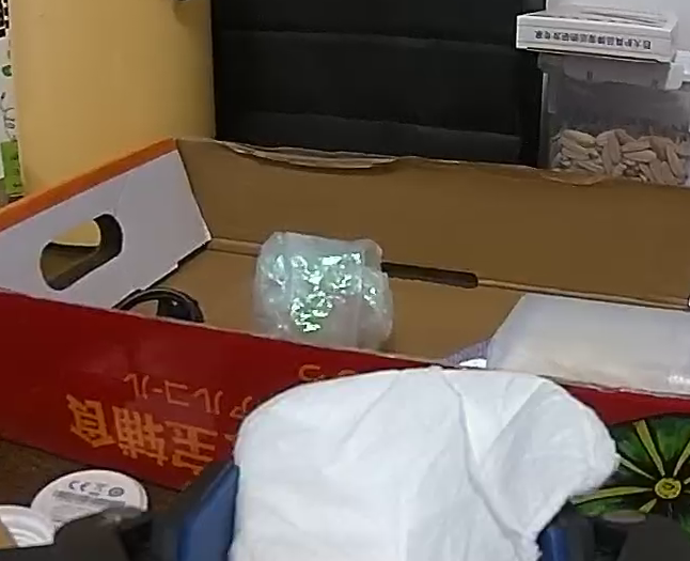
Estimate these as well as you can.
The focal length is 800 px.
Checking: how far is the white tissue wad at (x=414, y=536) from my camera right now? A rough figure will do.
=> The depth is 4 inches.
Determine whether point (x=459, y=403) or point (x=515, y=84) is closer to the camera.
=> It looks like point (x=459, y=403) is nearer.
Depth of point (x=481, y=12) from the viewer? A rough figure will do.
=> 20 inches or so.
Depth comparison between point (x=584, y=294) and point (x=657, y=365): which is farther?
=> Point (x=584, y=294) lies farther out.
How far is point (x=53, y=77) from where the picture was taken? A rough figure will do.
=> Depth: 19 inches.
